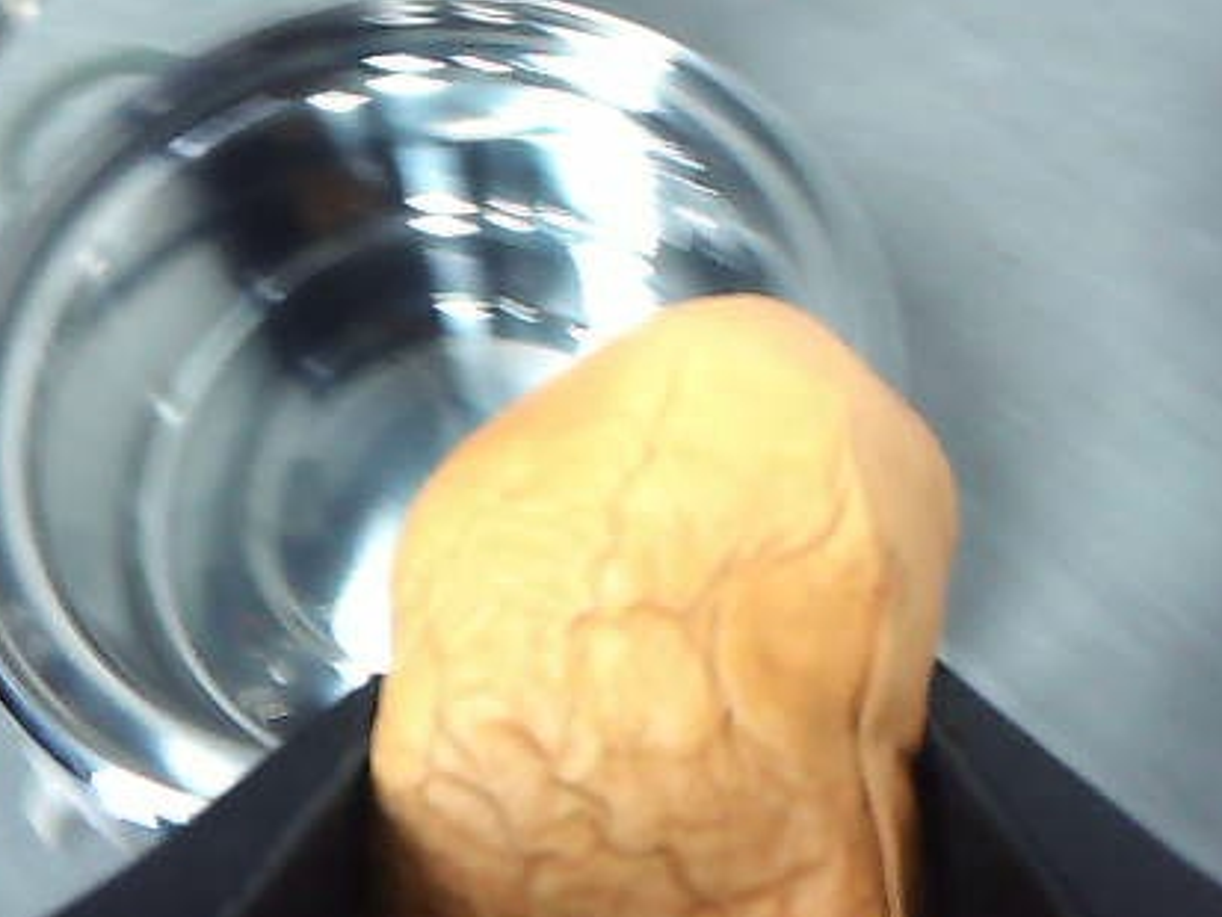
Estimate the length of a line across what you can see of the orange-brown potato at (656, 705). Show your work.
Actual size: about 4.1 cm
Edge pixels: (385, 688), (920, 723)
Size in pixels = sqrt((920 - 385)^2 + (723 - 688)^2) = 536 px
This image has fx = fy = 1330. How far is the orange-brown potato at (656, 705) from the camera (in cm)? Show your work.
Depth = focal length * actual size / size in pixels = 1330 * 4.1 / 536 = 10.2 cm
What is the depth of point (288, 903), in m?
0.09
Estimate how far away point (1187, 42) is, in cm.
54.5
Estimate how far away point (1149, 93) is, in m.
0.54
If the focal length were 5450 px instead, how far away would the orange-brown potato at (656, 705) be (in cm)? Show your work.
Depth = focal length * actual size / size in pixels = 5450 * 4.1 / 536 = 41.7 cm
